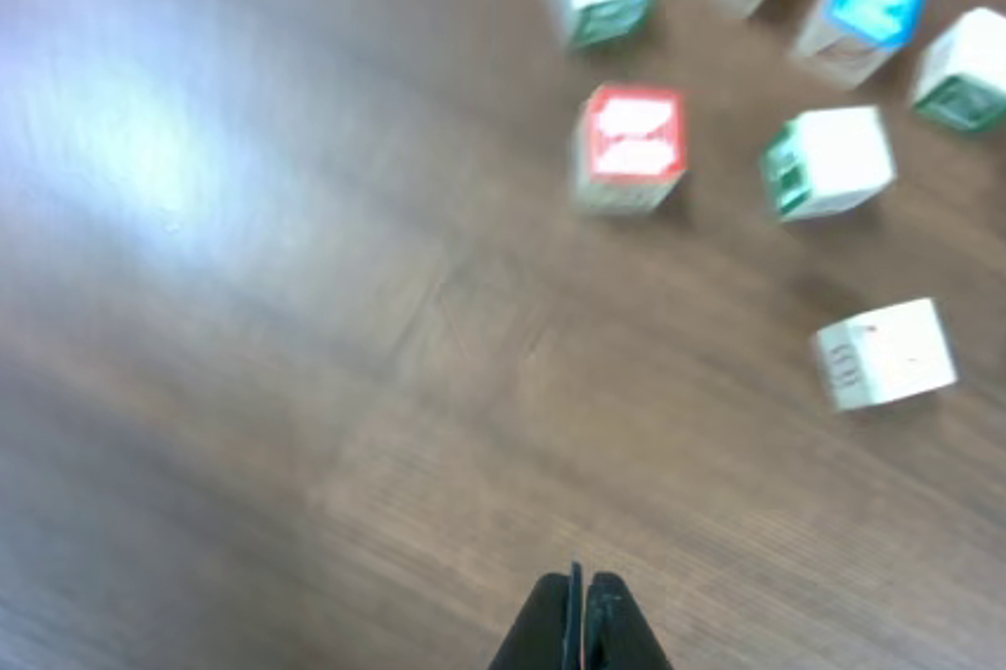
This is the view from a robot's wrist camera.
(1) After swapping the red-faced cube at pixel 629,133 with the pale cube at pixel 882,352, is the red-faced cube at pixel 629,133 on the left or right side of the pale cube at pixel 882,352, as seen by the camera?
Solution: right
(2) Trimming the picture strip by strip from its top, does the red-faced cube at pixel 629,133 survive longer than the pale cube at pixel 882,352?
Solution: no
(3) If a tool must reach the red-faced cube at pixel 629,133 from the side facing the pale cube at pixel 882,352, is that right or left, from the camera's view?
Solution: right
